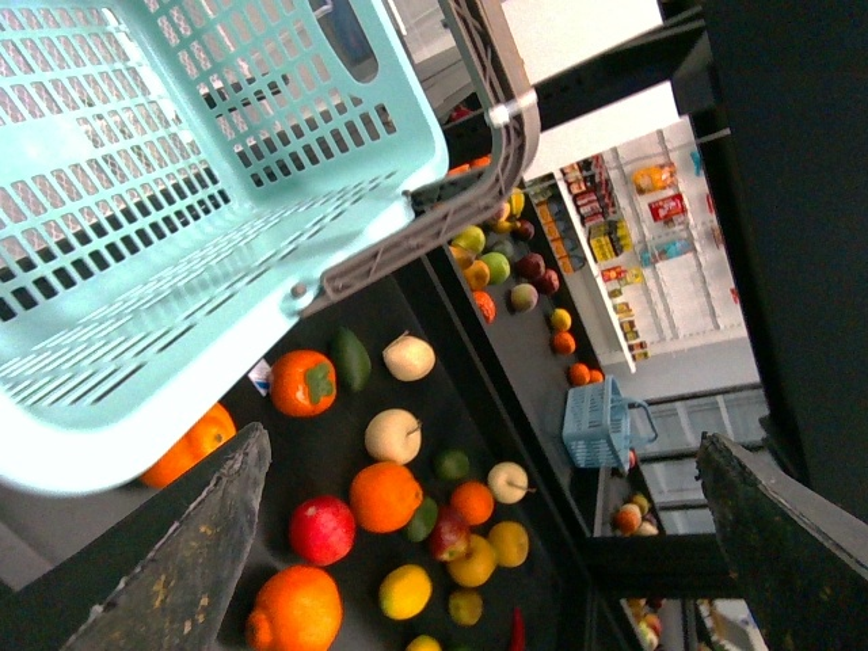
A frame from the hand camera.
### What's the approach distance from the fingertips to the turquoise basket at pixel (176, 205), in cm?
34.0

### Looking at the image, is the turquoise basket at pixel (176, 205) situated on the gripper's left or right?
left

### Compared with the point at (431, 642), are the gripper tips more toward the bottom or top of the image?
top

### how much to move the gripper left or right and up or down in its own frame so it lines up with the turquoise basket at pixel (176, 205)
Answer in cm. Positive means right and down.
[-21.1, 5.7]

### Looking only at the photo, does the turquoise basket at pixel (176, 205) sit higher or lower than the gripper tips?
higher

